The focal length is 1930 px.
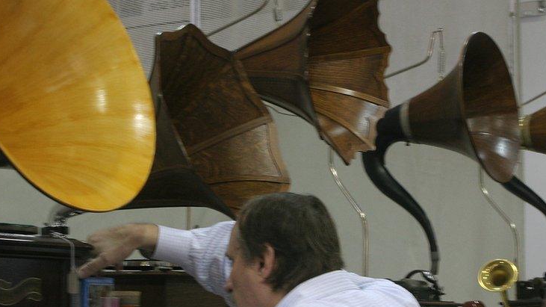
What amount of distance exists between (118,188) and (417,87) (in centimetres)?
587

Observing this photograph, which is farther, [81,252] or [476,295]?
[476,295]

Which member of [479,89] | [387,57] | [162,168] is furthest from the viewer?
[479,89]

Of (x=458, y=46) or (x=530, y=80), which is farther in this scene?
(x=530, y=80)

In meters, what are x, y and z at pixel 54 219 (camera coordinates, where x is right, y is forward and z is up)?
(-0.45, 3.99, -0.14)

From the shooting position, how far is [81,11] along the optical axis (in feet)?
12.8

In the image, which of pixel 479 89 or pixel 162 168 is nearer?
pixel 162 168

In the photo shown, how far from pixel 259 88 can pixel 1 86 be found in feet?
6.17

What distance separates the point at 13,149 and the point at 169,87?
3.90 feet

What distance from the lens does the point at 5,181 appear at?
17.0 ft

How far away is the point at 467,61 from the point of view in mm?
7539

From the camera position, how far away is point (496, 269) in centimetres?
766

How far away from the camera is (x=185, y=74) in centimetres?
477

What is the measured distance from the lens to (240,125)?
5.01 meters

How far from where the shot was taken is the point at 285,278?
2916mm

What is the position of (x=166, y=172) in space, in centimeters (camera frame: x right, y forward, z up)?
(-24, 428, -4)

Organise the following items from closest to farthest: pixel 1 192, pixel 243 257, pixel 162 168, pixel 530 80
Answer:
pixel 243 257 → pixel 162 168 → pixel 1 192 → pixel 530 80

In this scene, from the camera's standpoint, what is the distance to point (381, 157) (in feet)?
23.5

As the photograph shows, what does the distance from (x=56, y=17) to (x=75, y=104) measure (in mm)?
182

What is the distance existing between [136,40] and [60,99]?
215 centimetres

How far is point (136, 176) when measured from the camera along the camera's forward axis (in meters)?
3.82

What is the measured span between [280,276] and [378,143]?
14.0 ft

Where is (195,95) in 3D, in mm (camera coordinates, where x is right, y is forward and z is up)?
(-195, 4851, 145)
